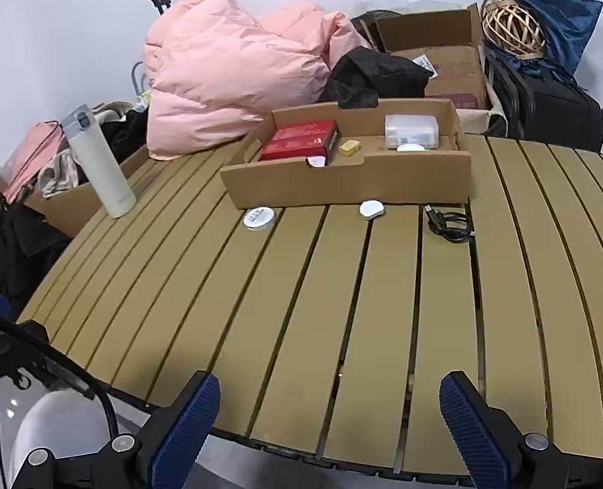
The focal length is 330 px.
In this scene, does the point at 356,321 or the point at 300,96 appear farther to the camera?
the point at 300,96

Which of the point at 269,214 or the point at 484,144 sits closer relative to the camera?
the point at 269,214

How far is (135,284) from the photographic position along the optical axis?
390mm

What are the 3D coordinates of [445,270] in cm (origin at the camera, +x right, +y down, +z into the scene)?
(13.7, 2.2, 29.6)

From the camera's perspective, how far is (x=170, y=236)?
45.0 centimetres

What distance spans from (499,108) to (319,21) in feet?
1.25

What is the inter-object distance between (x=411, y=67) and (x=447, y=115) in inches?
4.37

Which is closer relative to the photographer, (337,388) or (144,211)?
(337,388)

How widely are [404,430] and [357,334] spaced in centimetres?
9.1

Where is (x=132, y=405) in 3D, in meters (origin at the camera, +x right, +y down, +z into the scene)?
(-0.172, 0.152, 0.271)

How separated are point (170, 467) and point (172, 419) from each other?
0.046 ft

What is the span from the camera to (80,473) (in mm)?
56

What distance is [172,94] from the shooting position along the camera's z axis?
0.60 m

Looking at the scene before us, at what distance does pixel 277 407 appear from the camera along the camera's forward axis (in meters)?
0.23

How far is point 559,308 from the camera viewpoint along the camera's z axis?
23.0 centimetres

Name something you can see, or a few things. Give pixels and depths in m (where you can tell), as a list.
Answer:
- cable (450,223)
- lid (259,217): 0.412 m

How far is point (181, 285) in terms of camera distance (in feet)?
1.20

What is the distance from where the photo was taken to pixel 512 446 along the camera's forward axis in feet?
0.19
